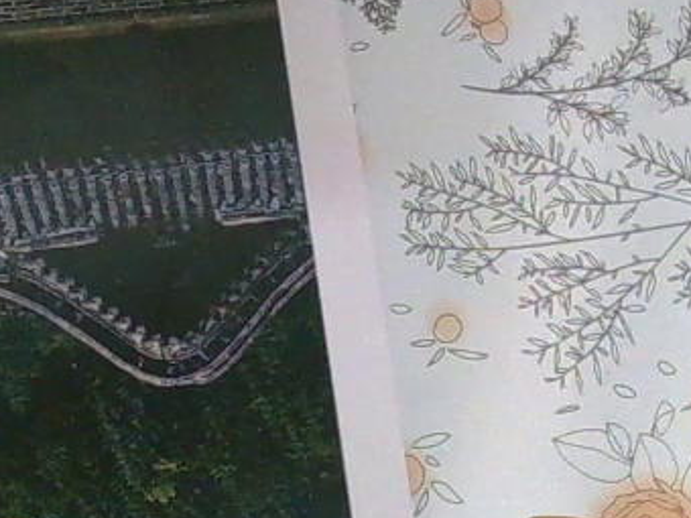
Point (159, 368) is at a depth of 19.7 centimetres.
Point (407, 360) lies at a distance from point (377, 21) of about 9.5 centimetres.
Seen from the camera, point (519, 279) lies at a depth of 23.1 centimetres.
Along the camera's viewing axis, point (322, 145) is 21.7 centimetres out.
The distance between the lens and point (212, 510) is 19.8 centimetres.
